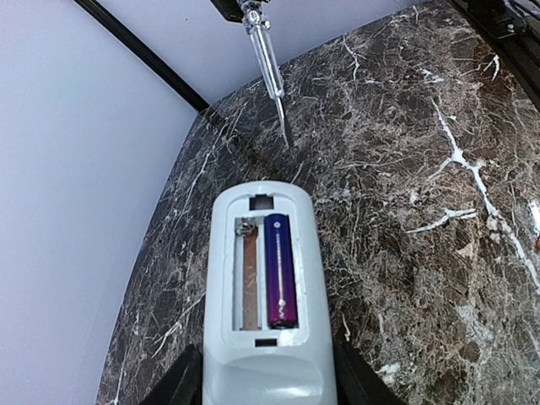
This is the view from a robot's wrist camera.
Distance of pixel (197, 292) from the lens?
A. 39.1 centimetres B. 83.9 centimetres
A
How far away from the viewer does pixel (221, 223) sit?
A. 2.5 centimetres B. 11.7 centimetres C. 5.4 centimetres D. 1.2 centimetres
B
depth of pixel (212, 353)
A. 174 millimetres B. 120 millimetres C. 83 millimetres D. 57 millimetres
C
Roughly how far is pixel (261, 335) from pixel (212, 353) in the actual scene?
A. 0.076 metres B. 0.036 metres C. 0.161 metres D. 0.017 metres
D
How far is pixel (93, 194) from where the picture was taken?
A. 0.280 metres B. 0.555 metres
B
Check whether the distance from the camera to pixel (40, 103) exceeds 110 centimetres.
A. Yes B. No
B
